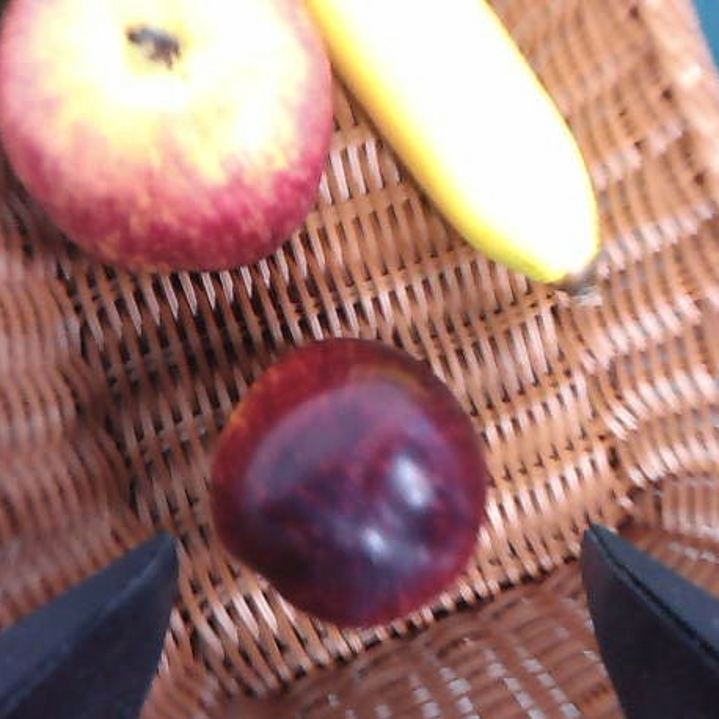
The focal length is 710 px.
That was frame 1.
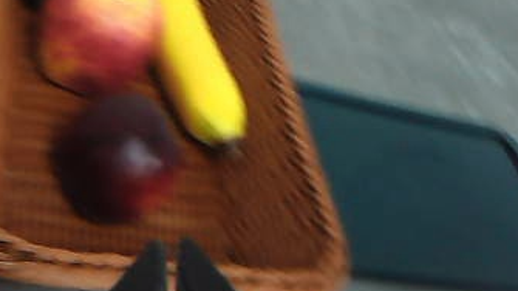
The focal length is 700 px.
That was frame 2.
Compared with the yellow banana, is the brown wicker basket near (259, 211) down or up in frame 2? down
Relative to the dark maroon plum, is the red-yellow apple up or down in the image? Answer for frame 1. up
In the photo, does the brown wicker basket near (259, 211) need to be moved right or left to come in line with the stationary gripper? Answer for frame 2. left
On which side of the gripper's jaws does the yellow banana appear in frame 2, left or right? right
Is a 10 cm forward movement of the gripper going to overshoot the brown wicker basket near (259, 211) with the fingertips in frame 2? no
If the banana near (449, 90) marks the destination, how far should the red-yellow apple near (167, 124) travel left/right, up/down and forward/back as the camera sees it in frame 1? 5.5 cm to the right, then 2.1 cm up, then 3.7 cm forward
